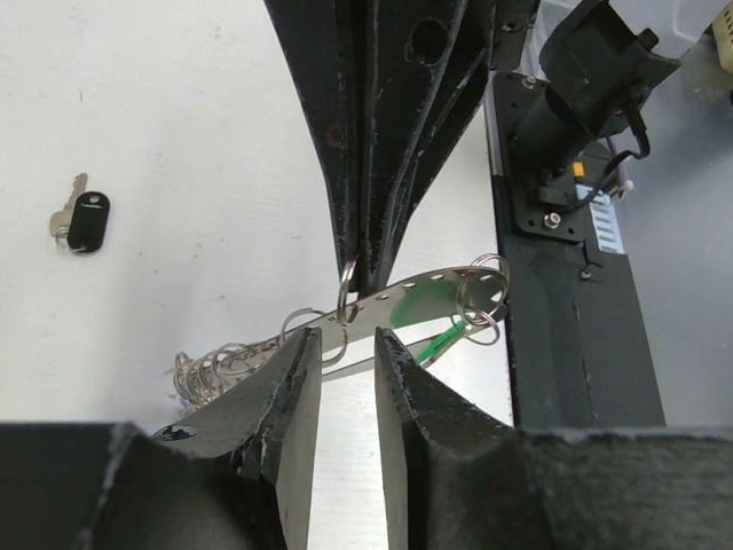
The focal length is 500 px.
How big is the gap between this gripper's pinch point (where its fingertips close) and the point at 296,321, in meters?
0.200

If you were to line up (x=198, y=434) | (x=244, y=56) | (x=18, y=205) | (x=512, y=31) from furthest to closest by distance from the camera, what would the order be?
(x=244, y=56), (x=18, y=205), (x=512, y=31), (x=198, y=434)

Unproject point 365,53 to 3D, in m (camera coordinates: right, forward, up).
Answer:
(0.000, 0.118, 0.053)

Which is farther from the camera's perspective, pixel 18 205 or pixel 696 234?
pixel 696 234

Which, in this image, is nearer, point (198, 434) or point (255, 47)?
point (198, 434)

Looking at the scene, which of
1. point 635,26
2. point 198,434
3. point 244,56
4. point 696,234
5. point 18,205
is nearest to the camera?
point 198,434

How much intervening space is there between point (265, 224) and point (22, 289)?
0.533ft

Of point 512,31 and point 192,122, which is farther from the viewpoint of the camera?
point 192,122

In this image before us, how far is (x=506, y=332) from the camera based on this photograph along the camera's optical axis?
392 millimetres

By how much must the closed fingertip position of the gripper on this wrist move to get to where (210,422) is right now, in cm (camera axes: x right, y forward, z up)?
(-1.8, -7.2, -0.3)

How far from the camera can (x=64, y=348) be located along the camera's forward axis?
11.59 inches

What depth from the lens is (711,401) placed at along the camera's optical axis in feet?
1.362

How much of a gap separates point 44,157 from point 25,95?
0.060 m

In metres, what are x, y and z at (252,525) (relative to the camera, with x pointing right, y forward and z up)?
(-0.014, 0.060, -0.031)

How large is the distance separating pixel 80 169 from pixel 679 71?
681 mm

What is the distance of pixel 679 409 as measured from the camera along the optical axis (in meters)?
0.402

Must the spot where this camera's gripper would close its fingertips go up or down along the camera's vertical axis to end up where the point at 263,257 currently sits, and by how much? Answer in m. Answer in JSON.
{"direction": "up", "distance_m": 0.032}

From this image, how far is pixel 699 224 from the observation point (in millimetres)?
511

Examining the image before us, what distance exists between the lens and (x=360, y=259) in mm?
150

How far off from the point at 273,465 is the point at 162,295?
0.946 feet

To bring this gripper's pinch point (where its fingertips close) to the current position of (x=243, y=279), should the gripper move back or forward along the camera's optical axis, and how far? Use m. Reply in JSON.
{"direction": "forward", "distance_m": 0.198}

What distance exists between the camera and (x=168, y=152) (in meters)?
0.374

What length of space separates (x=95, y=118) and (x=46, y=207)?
0.085 meters

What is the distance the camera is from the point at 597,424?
0.374 metres

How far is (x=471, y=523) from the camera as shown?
0.045m

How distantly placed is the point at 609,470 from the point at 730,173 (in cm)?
67.1

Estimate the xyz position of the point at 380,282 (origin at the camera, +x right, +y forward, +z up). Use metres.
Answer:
(0.004, 0.156, -0.002)
